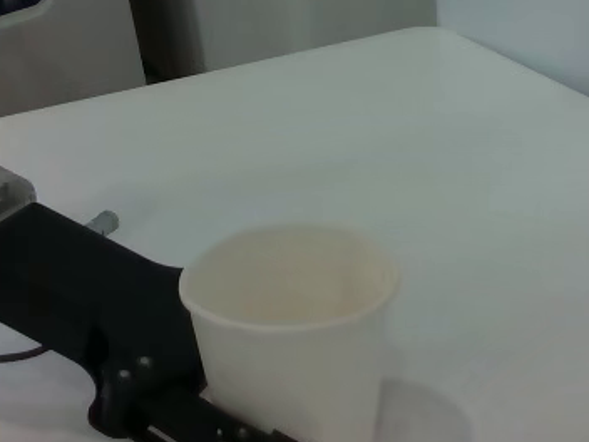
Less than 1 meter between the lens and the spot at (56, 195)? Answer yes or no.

yes

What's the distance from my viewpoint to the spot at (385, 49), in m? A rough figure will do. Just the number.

0.76

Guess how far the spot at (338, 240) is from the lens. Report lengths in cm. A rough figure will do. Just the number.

34

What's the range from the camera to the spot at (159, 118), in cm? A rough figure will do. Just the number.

67

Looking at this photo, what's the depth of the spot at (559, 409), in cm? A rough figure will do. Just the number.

38

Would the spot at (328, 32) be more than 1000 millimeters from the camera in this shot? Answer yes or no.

yes

